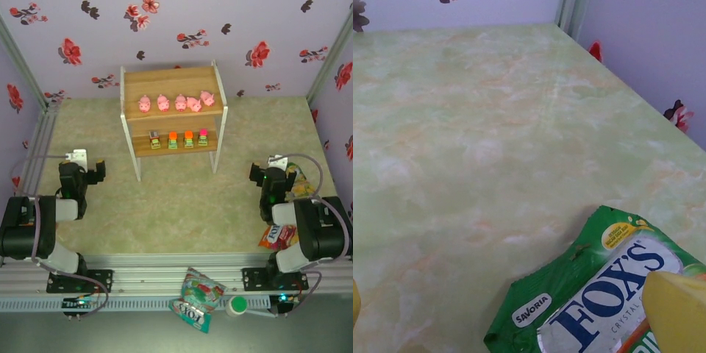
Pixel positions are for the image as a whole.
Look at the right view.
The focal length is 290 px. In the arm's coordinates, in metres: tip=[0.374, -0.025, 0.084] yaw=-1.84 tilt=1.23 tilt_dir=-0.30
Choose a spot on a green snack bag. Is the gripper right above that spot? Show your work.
Green snack bag: pixel (604, 294)
Where the gripper would land: (491, 344)
Gap right in the image: about 0.058 m
Gap up in the image: about 0.022 m
Image right, in the arm's axes = (cos(yaw), sin(yaw)) = (cos(-1.84), sin(-1.84)) = (-0.266, -0.964)
Image up, in the arm's axes = (-sin(yaw), cos(yaw)) = (0.964, -0.266)
Move = gap right * image right + gap up * image up = 0.058 * (-0.266, -0.964) + 0.022 * (0.964, -0.266) = (0.006, -0.062) m
New position = tip + move = (0.374, -0.025) + (0.006, -0.062) = (0.380, -0.087) m
Length of the move = sqrt(0.006^2 + (-0.062)^2) = 0.062 m
Lined up (within 0.02 m)? 0.062 >= 0.02, so no
